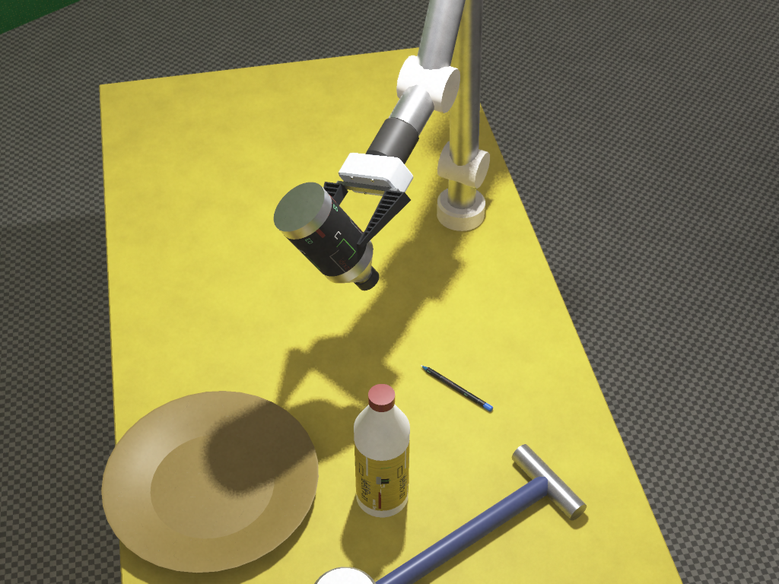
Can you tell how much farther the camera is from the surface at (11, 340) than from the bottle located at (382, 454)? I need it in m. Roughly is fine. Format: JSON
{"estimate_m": 1.4}

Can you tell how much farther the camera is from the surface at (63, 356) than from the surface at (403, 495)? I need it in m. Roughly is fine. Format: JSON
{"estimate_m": 1.2}

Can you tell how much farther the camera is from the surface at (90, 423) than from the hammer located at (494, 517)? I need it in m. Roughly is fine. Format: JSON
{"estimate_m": 1.1}

